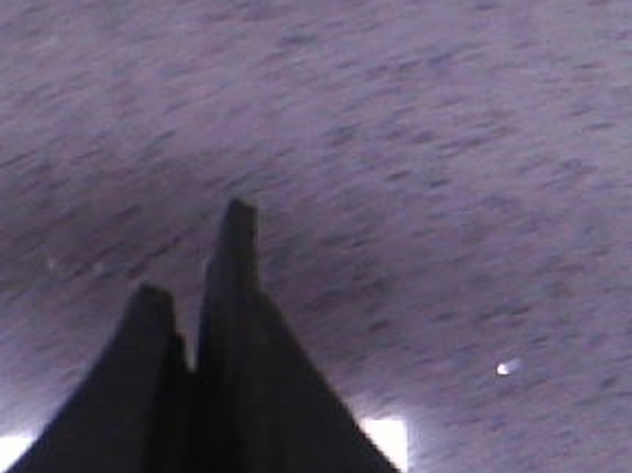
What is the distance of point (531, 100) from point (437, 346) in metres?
0.06

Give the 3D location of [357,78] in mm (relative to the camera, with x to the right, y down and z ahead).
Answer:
(10, -38, 256)

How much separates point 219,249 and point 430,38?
142 millimetres

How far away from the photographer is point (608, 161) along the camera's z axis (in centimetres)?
26.4

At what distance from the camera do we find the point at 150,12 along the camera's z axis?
0.816 ft

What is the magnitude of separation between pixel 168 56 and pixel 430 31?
0.207 feet

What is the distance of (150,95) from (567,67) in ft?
0.33

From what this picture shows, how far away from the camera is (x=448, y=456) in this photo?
0.26m

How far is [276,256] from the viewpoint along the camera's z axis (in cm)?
25.1

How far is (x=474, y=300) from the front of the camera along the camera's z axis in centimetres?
25.8

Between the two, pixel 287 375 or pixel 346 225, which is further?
pixel 346 225

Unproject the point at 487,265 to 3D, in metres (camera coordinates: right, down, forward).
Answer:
(0.040, 0.006, 0.259)

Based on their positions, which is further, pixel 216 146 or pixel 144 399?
pixel 216 146

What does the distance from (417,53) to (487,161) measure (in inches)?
1.20

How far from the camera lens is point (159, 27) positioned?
24.9 centimetres

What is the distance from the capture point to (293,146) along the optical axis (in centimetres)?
25.3

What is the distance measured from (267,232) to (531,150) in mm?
66

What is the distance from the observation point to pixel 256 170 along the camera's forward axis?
0.25 m

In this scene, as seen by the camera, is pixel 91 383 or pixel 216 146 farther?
pixel 216 146

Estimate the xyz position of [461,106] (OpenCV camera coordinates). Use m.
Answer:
(0.034, -0.031, 0.259)

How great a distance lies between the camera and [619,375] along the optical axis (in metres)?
0.26
